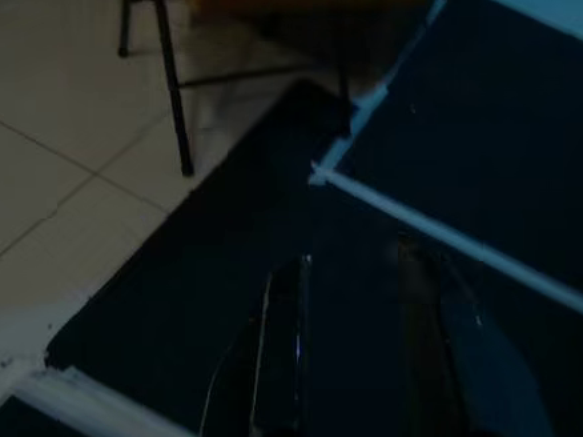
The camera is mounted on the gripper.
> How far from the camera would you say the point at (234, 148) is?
117.9cm
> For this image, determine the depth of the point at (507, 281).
106.0cm
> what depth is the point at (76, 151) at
114.1cm
